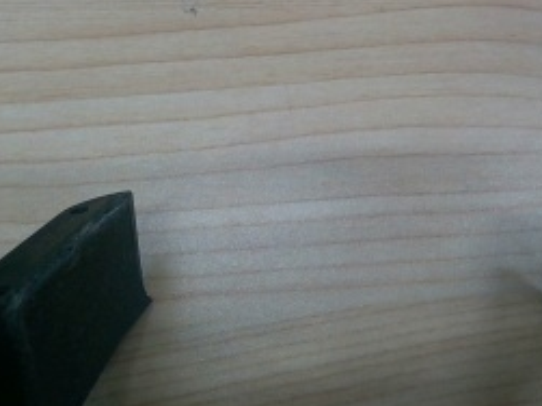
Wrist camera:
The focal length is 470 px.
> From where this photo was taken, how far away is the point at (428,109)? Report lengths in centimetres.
12.1 cm
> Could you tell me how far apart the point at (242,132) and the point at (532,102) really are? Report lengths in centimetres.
7.7 cm
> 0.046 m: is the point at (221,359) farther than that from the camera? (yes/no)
yes
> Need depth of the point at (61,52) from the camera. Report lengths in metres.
0.136 m
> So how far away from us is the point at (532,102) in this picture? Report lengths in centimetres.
11.9 cm
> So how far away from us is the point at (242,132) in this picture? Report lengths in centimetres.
12.1 cm
